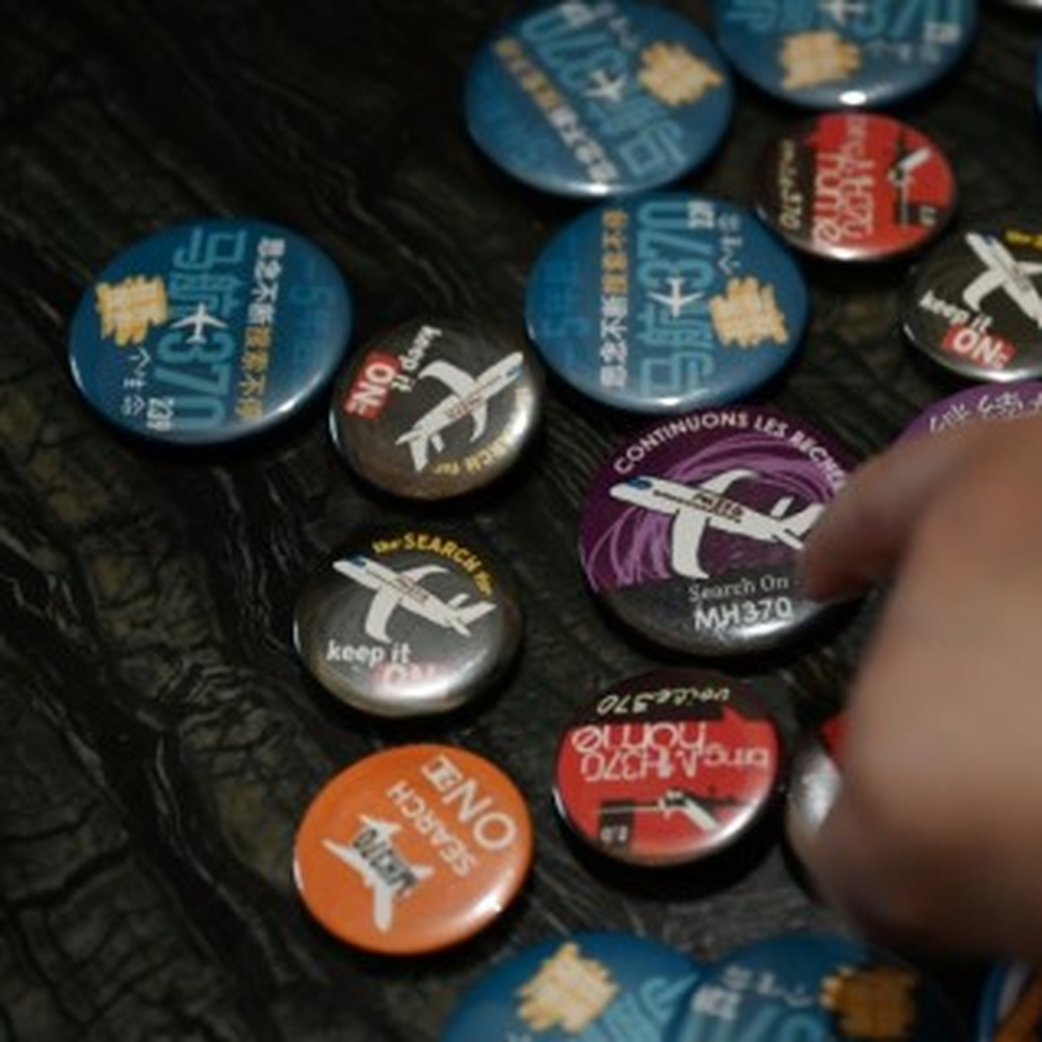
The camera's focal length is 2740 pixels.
Input: Calculate the distance from the dark blue badge at <210, 331> to the badge with white text at <710, 530>. Answer in centimeters. Answer in JSON.
Output: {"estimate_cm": 11.6}
Input: how much behind the spot at <906, 622> is the badge with white text at <710, 530>
Answer in centimeters. Answer in JSON.
Output: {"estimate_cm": 13.2}
Input: which one is more distant the spot at <200, 8> or the spot at <458, 808>
Answer in JSON.
Output: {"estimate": "spot at <200, 8>"}
